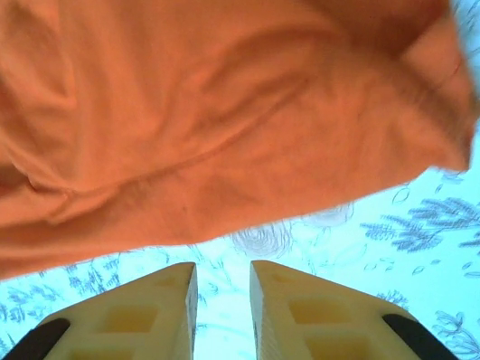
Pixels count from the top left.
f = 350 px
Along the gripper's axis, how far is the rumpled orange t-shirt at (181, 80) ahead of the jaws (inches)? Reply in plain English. About 3.9 in.
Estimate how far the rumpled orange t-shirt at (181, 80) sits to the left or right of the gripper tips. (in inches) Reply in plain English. Probably 0.8 in to the left.
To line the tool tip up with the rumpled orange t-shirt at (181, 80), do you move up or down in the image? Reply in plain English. Up, as the camera sees it.
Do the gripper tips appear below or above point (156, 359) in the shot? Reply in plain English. In the shot, the gripper tips are above point (156, 359).
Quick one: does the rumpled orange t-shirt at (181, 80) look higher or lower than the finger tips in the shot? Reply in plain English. The rumpled orange t-shirt at (181, 80) is higher in the shot.
